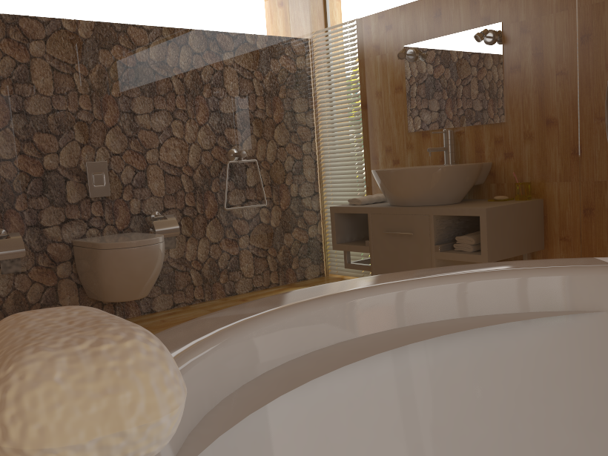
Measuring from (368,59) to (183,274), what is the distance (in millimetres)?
1822

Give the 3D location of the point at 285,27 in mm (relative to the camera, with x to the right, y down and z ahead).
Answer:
(-128, -1373, 4546)

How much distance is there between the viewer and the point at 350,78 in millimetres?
4452

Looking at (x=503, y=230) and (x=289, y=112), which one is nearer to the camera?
(x=503, y=230)

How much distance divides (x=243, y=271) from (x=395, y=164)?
1.23 meters

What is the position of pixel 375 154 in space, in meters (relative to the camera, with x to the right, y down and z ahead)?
(0.47, -0.48, 4.35)

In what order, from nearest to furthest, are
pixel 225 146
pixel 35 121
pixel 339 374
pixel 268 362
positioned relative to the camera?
pixel 268 362, pixel 339 374, pixel 35 121, pixel 225 146

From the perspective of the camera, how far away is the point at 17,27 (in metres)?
3.47

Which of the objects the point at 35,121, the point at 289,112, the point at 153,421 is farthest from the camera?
the point at 289,112

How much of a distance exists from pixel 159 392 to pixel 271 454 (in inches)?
13.9

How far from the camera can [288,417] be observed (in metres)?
0.67

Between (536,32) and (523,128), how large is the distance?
485 mm

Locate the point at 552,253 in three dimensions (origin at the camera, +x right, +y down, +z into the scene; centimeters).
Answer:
(130, 14, 342)

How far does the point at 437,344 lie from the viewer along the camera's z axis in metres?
0.80

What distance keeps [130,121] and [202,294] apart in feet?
3.78

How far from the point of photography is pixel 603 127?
2419 millimetres

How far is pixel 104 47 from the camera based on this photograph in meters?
3.77

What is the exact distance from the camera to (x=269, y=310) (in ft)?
2.29

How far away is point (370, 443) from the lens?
2.47 feet

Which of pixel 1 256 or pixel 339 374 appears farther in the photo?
pixel 1 256

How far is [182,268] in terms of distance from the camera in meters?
4.11

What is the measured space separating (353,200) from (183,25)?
1.49 m

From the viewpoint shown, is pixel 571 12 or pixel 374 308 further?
pixel 571 12
